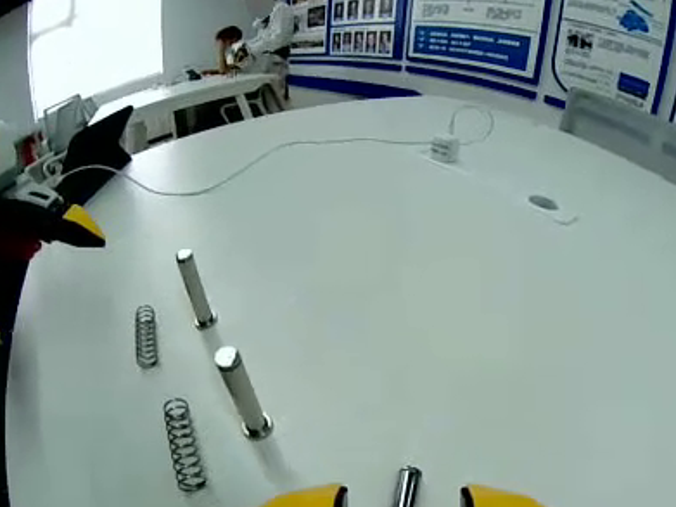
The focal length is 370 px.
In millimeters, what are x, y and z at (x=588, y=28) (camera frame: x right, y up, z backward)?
(1263, 1349, -1390)

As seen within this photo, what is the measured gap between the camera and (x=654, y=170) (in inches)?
27.13

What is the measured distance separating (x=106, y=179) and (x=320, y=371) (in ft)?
2.024

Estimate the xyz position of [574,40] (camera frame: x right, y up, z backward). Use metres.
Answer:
(1.229, 1.299, -1.498)

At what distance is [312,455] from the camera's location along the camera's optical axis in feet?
0.526

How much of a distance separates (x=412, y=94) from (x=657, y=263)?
281.6 centimetres

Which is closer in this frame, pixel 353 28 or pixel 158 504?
pixel 158 504

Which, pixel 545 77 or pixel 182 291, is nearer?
pixel 182 291

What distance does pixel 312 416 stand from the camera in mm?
181

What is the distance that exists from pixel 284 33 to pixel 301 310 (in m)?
2.584

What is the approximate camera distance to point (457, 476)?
143 mm

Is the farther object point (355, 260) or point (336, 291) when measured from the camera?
point (355, 260)

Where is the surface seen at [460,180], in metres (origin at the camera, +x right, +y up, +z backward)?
(0.156, 0.099, -0.454)

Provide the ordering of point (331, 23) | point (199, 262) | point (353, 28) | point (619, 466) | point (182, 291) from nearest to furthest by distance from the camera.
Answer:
1. point (619, 466)
2. point (182, 291)
3. point (199, 262)
4. point (353, 28)
5. point (331, 23)

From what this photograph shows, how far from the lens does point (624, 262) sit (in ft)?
0.975

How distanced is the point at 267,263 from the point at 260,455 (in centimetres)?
17.0

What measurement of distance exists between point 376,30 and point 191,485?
3452mm

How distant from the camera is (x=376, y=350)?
218 millimetres

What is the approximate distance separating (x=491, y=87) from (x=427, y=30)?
2.427ft

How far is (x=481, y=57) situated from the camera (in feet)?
6.895

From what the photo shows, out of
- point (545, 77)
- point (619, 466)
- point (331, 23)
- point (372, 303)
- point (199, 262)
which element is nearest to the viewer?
point (619, 466)

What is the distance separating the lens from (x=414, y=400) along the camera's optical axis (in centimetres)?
18.4

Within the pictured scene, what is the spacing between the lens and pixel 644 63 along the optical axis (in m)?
1.205
